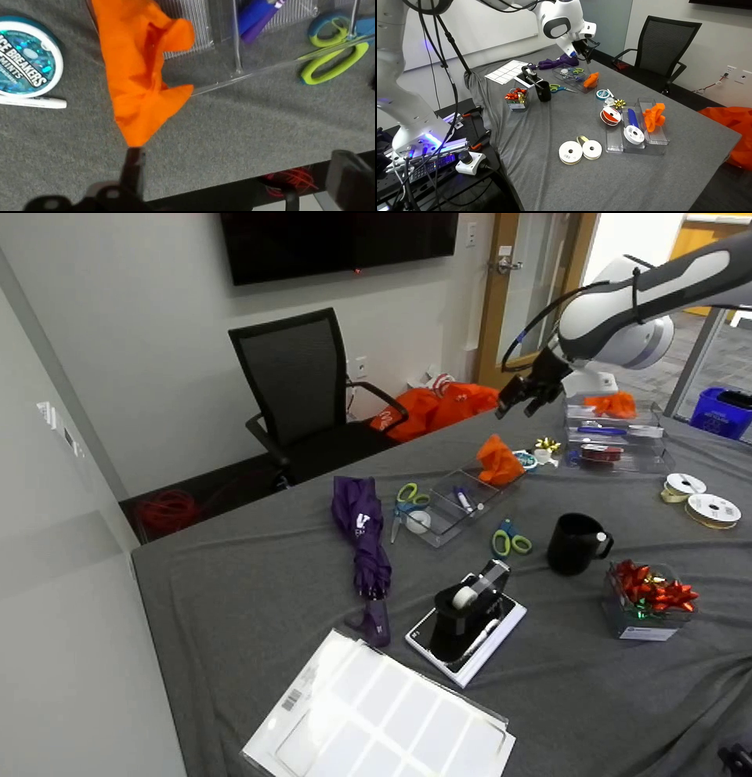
Along the camera's viewing axis, the white pen @ (16, 98) is 0.336 meters out.
The distance from the camera to the mint tin @ (16, 57) is 0.303 meters.
Between the spot at (357, 48) and the spot at (301, 126), the object deeper in the scene is the spot at (301, 126).
The direct distance between the mint tin @ (16, 57) and the spot at (357, 48) works out to 0.366 meters.
Taking depth into account, the spot at (321, 53) and the spot at (312, 28) are 0.034 meters apart.
